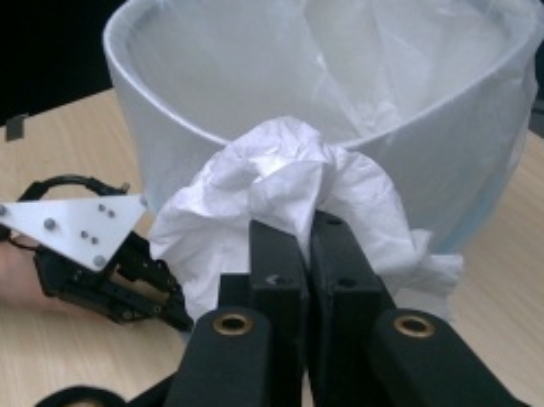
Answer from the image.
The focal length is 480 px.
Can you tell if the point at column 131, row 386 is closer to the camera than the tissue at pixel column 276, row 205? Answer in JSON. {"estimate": false}
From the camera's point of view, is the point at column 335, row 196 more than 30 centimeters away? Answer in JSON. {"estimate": false}
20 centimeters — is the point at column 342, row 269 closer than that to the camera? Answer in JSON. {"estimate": true}
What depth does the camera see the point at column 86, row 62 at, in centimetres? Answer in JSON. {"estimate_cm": 127.2}
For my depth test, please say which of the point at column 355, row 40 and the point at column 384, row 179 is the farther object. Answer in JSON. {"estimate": "point at column 355, row 40"}
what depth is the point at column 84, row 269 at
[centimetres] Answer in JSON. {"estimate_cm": 32.5}
